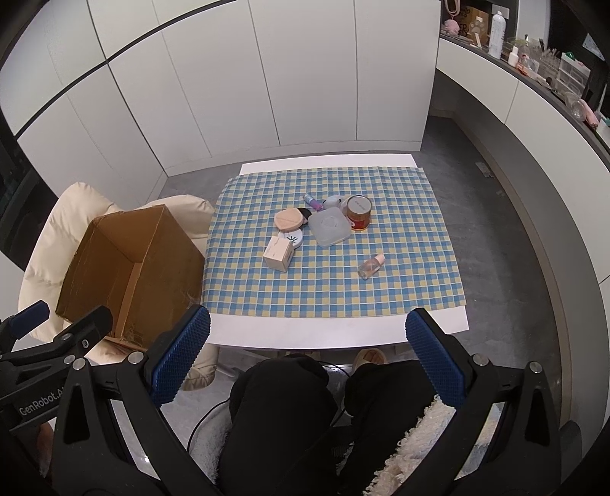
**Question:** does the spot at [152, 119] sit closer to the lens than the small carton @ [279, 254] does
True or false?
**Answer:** false

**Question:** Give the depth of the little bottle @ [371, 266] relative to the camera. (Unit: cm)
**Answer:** around 46.8 cm

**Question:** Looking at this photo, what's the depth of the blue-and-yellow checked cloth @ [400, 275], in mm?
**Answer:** around 469 mm

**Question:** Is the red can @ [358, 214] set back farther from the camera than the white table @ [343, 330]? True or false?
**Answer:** true

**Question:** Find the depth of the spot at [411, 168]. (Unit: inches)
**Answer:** around 25.1 in

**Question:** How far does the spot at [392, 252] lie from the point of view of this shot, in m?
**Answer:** around 0.500 m

